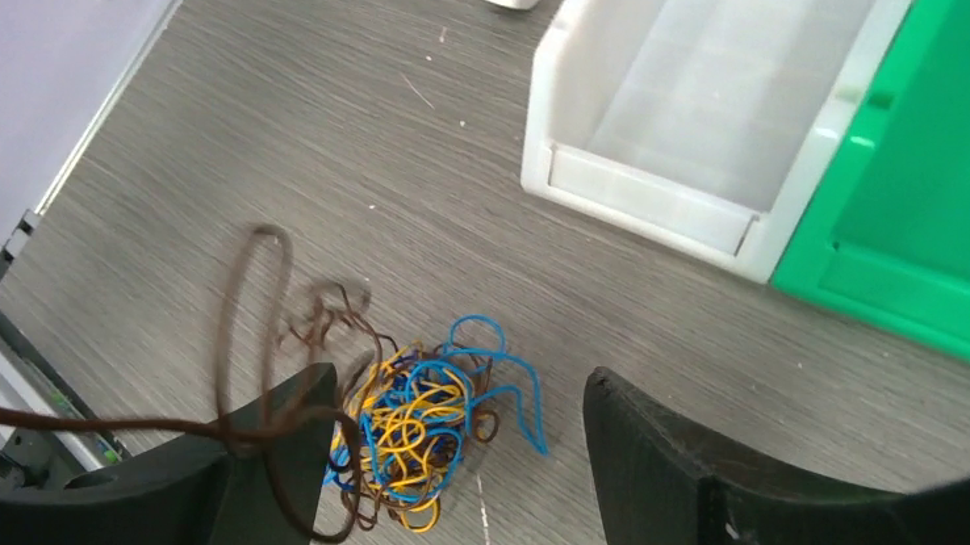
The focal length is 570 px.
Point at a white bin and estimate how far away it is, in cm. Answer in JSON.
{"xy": [701, 83], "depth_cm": 29.1}
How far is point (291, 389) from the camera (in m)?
0.122
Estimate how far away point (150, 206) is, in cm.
41.3
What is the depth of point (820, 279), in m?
0.219
